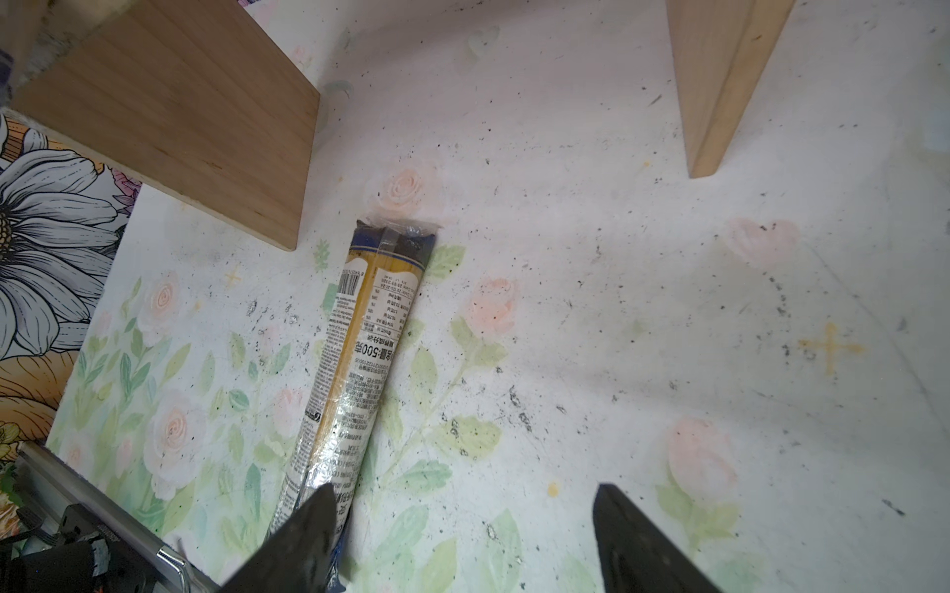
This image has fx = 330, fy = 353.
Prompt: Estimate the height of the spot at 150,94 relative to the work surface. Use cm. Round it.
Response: It's 14 centimeters up.

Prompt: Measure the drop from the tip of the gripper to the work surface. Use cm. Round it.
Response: The tips are 15 centimeters up.

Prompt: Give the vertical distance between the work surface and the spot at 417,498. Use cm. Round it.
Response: Its height is 0 centimeters.

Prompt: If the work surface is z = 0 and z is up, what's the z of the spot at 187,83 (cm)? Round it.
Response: It's 12 centimeters up.

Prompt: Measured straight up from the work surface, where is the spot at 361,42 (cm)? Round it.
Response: Its height is 0 centimeters.

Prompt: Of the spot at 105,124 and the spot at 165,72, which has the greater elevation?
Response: It's the spot at 105,124.

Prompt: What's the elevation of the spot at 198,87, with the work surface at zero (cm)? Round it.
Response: Its height is 12 centimeters.

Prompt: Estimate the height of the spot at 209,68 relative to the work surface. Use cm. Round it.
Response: Its height is 11 centimeters.

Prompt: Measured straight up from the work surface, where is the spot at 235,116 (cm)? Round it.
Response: Its height is 8 centimeters.

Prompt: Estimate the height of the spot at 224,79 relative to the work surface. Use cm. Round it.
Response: Its height is 10 centimeters.

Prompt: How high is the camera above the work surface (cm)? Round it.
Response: It's 24 centimeters up.

